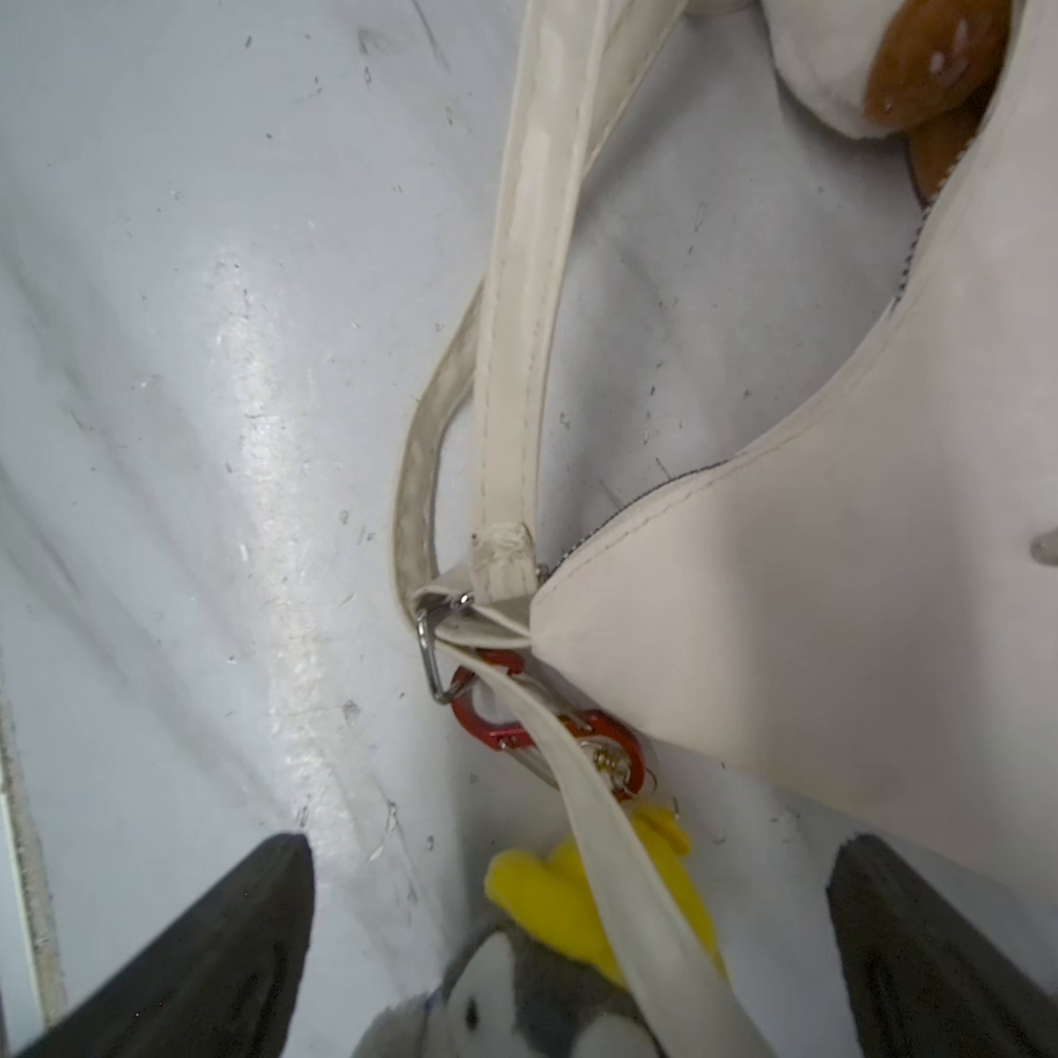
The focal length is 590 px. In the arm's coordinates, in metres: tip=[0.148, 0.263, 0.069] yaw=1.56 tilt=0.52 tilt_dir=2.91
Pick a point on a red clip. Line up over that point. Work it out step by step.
Red clip: at (484, 716)
Spot straight below the gripper: (550, 757)
Error right in the picture ≈ -0.016 m
Error up in the picture ≈ 0.010 m
Picture right, in the arm's axes = (cos(yaw), sin(yaw)) = (cos(1.56), sin(1.56)) = (0.011, 1.000)
Picture up, in the arm's axes = (-sin(yaw), cos(yaw)) = (-1.000, 0.011)
Move = error right · picture right + error up · picture up = -0.016 · (0.011, 1.000) + 0.010 · (-1.000, 0.011) = (-0.010, -0.016) m
Target = tip + move = (0.148, 0.263) + (-0.010, -0.016) = (0.138, 0.247) m
Length of the move = √((-0.010)² + (-0.016)²) = 0.019 m
Already lined up (within 0.02 m)? 0.019 < 0.02, so yes
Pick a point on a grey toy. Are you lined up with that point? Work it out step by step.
Grey toy: at (528, 1007)
Spot straight below the gripper: (550, 757)
Error right in the picture ≈ -0.007 m
Error up in the picture ≈ -0.024 m
Picture right, in the arm's axes = (cos(yaw), sin(yaw)) = (cos(1.56), sin(1.56)) = (0.011, 1.000)
Picture up, in the arm's axes = (-sin(yaw), cos(yaw)) = (-1.000, 0.011)
Move = error right · picture right + error up · picture up = -0.007 · (0.011, 1.000) + (-0.024) · (-1.000, 0.011) = (0.024, -0.007) m
Target = tip + move = (0.148, 0.263) + (0.024, -0.007) = (0.172, 0.256) m
Length of the move = √(0.024² + (-0.007)²) = 0.025 m
Lined up (within 0.02 m)? 0.025 ≥ 0.02, so no
